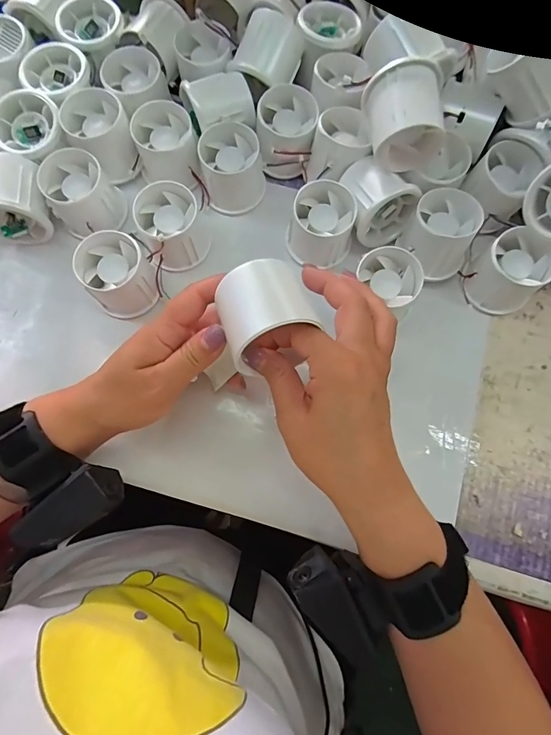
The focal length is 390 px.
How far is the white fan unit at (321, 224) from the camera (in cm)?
33.1
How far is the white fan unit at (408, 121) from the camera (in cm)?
29.5
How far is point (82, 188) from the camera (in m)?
0.310
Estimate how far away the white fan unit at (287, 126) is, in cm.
34.7
